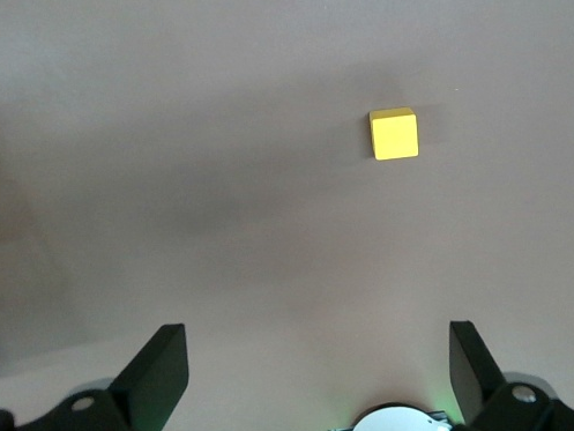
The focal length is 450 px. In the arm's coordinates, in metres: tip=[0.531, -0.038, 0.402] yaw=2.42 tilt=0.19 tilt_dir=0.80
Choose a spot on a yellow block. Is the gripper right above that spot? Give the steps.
Yellow block: pixel (393, 135)
Spot straight below the gripper: (338, 117)
Gap right in the image ≈ 0.063 m
Gap up in the image ≈ -0.013 m
Image right, in the arm's axes = (cos(yaw), sin(yaw)) = (cos(2.42), sin(2.42)) = (-0.751, 0.661)
Image up, in the arm's axes = (-sin(yaw), cos(yaw)) = (-0.661, -0.751)
Move = gap right · image right + gap up · image up = 0.063 · (-0.751, 0.661) + (-0.013) · (-0.661, -0.751) = (-0.039, 0.051) m
New position = tip + move = (0.531, -0.038) + (-0.039, 0.051) = (0.492, 0.013) m
Distance to move = √((-0.039)² + 0.051²) = 0.064 m
Lined up (within 0.02 m)? 0.064 ≥ 0.02, so no
